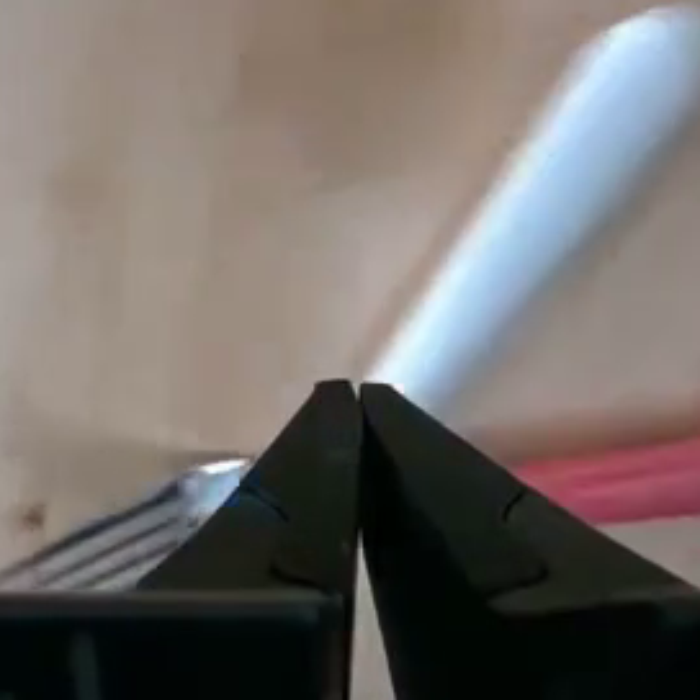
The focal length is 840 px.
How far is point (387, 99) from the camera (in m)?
0.126
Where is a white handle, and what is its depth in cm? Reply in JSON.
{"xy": [644, 73], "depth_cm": 12.0}
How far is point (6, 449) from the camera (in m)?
0.169
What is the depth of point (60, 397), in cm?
16.1
